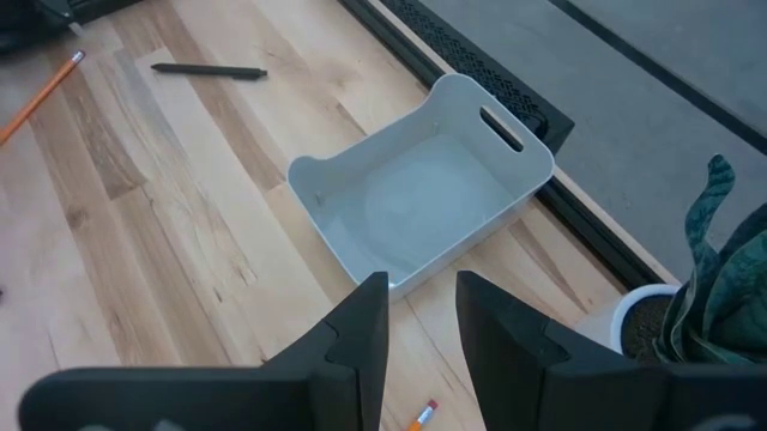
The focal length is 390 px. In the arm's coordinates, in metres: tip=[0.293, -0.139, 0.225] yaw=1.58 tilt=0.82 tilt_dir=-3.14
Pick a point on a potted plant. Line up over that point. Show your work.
Potted plant: pixel (696, 322)
Where the gripper would land: (395, 368)
Error right in the picture ≈ 0.165 m
Error up in the picture ≈ 0.011 m
Picture right, in the arm's axes = (cos(yaw), sin(yaw)) = (cos(1.58), sin(1.58)) = (-0.009, 1.000)
Picture up, in the arm's axes = (-sin(yaw), cos(yaw)) = (-1.000, -0.009)
Move = error right · picture right + error up · picture up = 0.165 · (-0.009, 1.000) + 0.011 · (-1.000, -0.009) = (-0.012, 0.165) m
Target = tip + move = (0.293, -0.139) + (-0.012, 0.165) = (0.281, 0.026) m
Distance to move = √((-0.012)² + 0.165²) = 0.165 m
Already lined up (within 0.02 m)? 0.165 ≥ 0.02, so no
